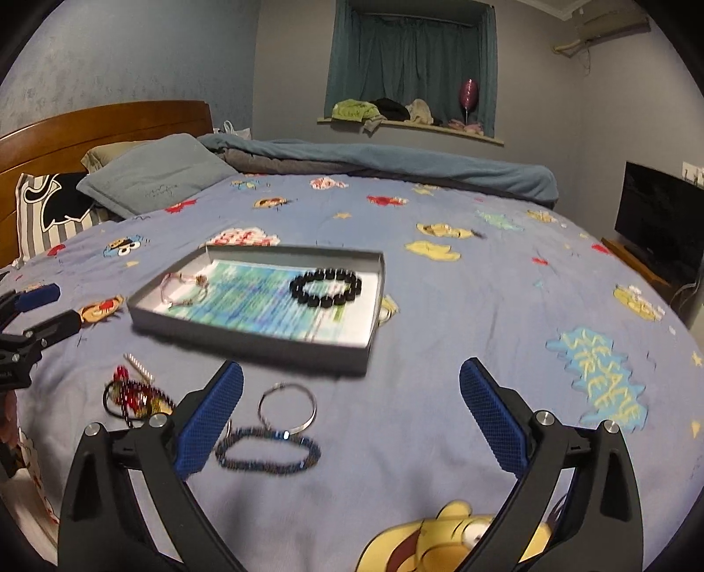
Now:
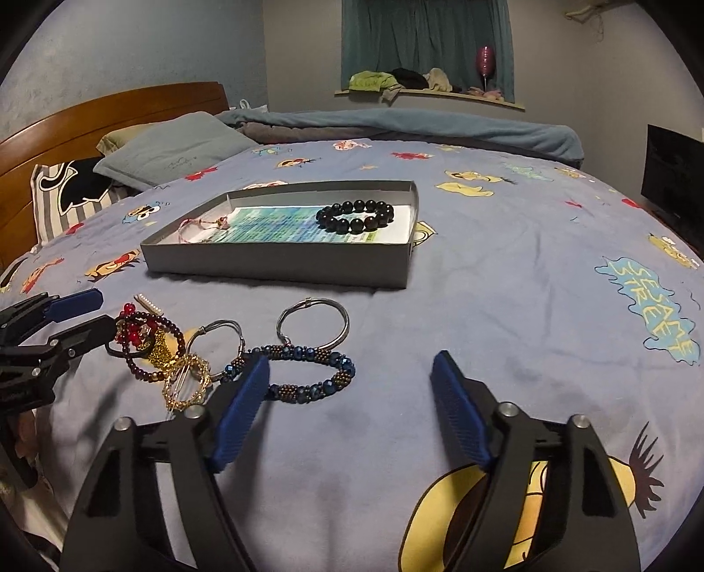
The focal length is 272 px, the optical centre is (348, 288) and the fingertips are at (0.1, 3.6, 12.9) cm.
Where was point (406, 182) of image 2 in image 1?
[375, 253]
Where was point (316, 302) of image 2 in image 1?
[289, 385]
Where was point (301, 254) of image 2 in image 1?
[275, 345]
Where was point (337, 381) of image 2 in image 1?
[307, 461]
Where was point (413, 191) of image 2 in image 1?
[381, 263]
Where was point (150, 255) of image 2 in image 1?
[137, 315]
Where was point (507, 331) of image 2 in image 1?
[448, 422]
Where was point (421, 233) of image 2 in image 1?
[385, 312]
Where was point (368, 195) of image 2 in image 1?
[339, 263]
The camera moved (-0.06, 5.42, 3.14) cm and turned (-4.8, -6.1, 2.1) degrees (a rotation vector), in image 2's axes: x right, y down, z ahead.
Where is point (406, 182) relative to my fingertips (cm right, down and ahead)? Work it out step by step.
Match in image 1: (375, 253)
Lens distortion: too large to triangulate
Estimated depth ~ 32.0 cm
Right of the camera ~ 7.3 cm
Down from the camera ~ -13.5 cm
From the fingertips = (right, down, depth) - fingertips = (7.3, -13.5, 32.0) - (0.1, 3.6, 12.9) = (7.2, -17.1, 19.1) cm
If I closed now, would that point be between the fingertips? no
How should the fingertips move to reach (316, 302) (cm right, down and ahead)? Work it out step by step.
Match in image 1: (289, 385)
Lens distortion: too large to triangulate
Estimated depth ~ 18.8 cm
Right of the camera = (x - centre x) * depth / focal length = (316 - 348) * 18.8 / 272 = -2.2 cm
Down from the camera = (y - centre y) * depth / focal length = (302 - 288) * 18.8 / 272 = 1.0 cm
From the fingertips = (right, down, depth) - fingertips = (-2.2, 1.0, 18.8) - (0.1, 3.6, 12.9) = (-2.3, -2.6, 5.9) cm
If I closed now, would that point be between the fingertips? no
